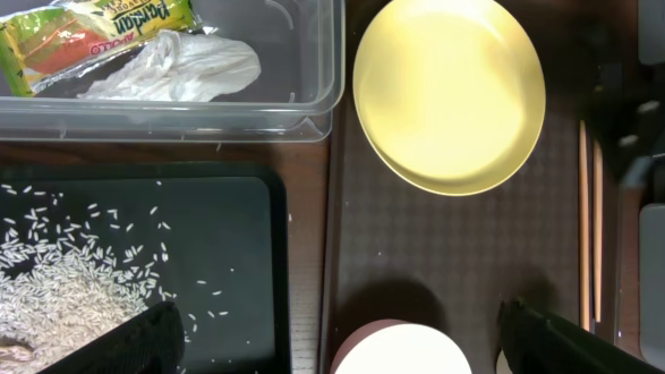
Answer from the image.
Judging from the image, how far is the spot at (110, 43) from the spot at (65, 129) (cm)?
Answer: 7.3 centimetres
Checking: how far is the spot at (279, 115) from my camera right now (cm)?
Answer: 23.0 centimetres
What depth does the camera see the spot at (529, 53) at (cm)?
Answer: 33.5 centimetres
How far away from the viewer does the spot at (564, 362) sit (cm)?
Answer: 6.4 centimetres
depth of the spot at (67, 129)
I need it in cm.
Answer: 27.6 centimetres
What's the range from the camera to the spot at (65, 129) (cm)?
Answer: 27.6 centimetres
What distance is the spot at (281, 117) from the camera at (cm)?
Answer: 24.4 centimetres
